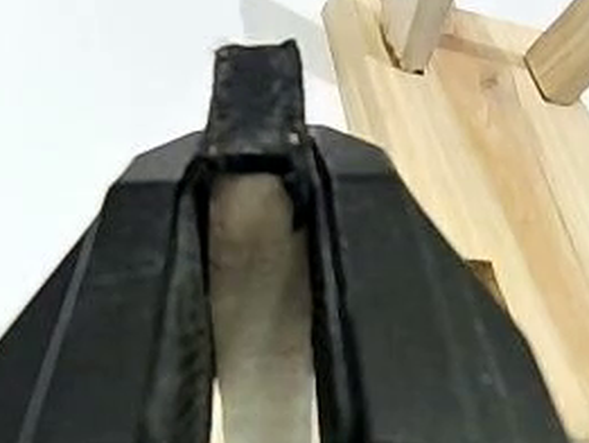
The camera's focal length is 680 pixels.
which is nearer, point [506, 186] or point [192, 181]

point [192, 181]

what depth is point [278, 378] at
(Unit: cm) A rough figure will do.

9

Can you tell how far point [432, 48] is from the camera? (Unit: cm) A rough figure will do.

33

Point [416, 229] — depth? (Unit: cm) A rough figure will do.

7

If I drew a straight line from point [278, 378] to point [192, 181], how long would it be? (Unit: cm) A rough figure will do.

3

Compute the depth of point [238, 394] in camera coordinates. (Unit: cm) A rough figure will do.

9

Give me the depth of point [466, 279]. (Unit: cm) A rough figure will do.

7

